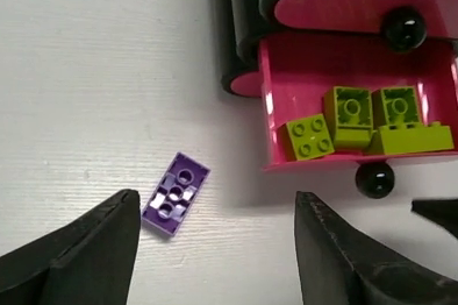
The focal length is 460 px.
In pixel coordinates, is x of the black knob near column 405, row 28 minus x of the purple brick near column 177, row 191 positive or negative?
Positive.
Rotating the image by a full turn, which half holds the black knob, right or left?
Right.
If I exchange the positions of the purple brick near column 177, row 191 and the lime brick near column 415, row 139, which way does the lime brick near column 415, row 139 travel in this photo, left or right?
Left.
After spinning the image a full circle, would the lego near column 348, row 105 lie right or left of centre?
Right.
